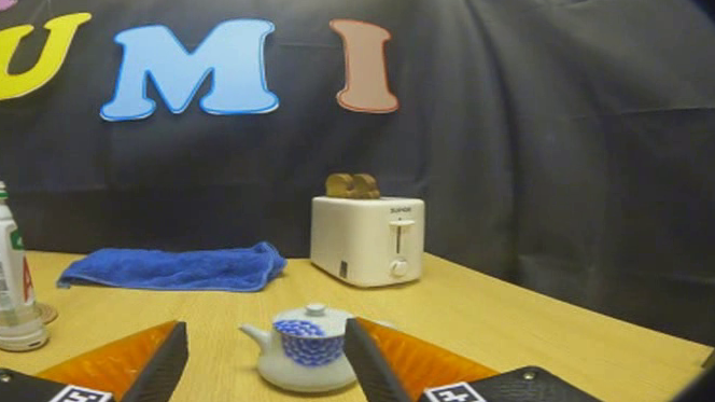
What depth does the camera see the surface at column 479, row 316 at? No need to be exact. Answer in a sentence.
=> I'd say 385 mm.
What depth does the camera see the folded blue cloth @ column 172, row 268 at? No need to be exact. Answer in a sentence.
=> I'd say 432 mm.
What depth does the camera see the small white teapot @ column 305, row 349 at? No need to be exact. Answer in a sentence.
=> I'd say 197 mm.
